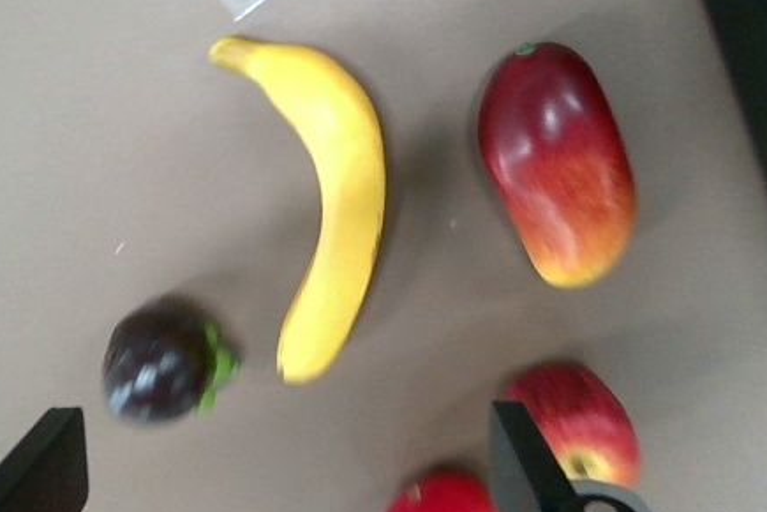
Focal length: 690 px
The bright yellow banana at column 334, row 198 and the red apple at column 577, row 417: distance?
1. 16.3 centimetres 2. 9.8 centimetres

1

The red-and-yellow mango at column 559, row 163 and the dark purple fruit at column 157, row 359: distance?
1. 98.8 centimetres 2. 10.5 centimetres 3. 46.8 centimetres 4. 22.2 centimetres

4

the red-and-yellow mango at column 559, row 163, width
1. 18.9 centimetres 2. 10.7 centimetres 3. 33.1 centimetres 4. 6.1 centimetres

4

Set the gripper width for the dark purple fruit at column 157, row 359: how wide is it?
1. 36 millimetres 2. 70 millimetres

2

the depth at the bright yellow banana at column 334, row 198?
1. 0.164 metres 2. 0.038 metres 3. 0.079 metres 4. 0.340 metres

4

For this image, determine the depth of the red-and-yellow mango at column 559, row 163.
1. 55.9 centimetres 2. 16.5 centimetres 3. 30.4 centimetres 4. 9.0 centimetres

3

